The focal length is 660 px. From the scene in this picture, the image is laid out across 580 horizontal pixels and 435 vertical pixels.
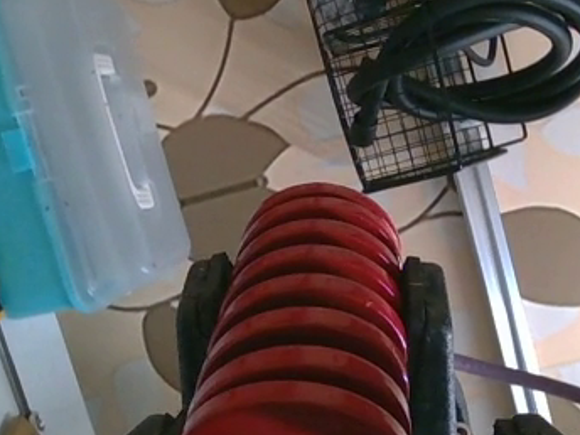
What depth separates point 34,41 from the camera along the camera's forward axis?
1.692 ft

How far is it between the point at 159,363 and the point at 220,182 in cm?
19.8

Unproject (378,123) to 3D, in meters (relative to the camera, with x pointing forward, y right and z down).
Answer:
(0.563, 0.077, -0.080)

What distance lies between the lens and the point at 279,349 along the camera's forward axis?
0.277 feet

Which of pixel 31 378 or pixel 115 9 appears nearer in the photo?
pixel 31 378

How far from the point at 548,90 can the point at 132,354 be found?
0.477 m

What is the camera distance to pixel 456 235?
0.631m

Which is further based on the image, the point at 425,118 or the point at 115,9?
the point at 115,9

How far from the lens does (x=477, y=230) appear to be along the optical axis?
609mm

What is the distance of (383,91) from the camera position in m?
0.515

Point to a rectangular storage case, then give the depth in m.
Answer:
[53, 145], 0.519 m

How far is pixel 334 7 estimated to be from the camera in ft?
1.624

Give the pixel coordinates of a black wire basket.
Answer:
(356, 61)

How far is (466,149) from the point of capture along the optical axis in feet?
1.897

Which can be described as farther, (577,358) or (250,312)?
(577,358)

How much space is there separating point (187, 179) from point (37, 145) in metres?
0.167

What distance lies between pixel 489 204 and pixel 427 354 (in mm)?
532

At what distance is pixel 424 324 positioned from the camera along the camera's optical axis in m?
0.100

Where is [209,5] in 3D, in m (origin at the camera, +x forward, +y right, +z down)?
(0.636, -0.075, -0.202)
